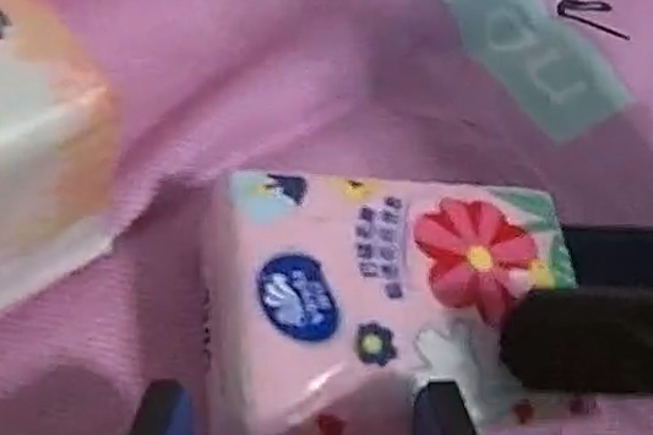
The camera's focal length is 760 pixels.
Give your best guess for how wide the red flower at (471, 246) is.
Options: 0.082 m | 0.022 m | 0.011 m | 0.042 m

0.022 m

In this picture, how far from the camera is the pastel tissue pack at (348, 291)?
Options: 0.062 m | 0.132 m | 0.584 m | 0.277 m

0.132 m

Compute the depth of the red flower at (471, 246) in camera coordinates.
Options: 0.291 m | 0.144 m | 0.071 m

0.144 m

